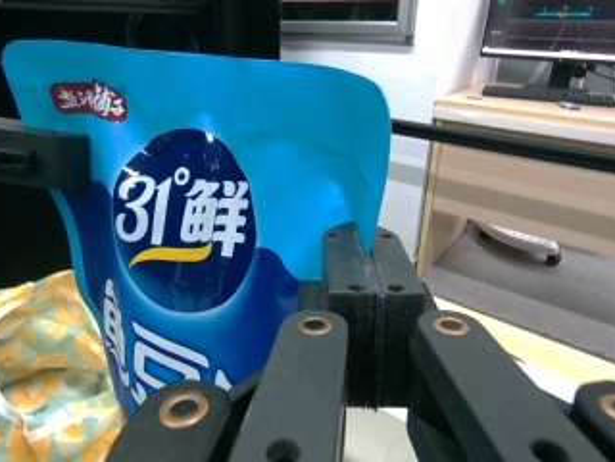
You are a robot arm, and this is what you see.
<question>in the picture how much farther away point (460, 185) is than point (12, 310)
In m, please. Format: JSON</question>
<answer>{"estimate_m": 1.093}</answer>
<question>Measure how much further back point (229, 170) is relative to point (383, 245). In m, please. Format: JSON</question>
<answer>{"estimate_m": 0.043}</answer>
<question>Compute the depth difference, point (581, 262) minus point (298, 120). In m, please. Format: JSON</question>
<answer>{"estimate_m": 1.738}</answer>
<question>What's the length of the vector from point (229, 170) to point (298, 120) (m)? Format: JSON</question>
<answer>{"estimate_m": 0.046}</answer>
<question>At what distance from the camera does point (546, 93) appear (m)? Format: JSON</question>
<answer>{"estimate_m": 1.466}</answer>
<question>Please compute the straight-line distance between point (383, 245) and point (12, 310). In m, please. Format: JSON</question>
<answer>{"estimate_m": 0.461}</answer>
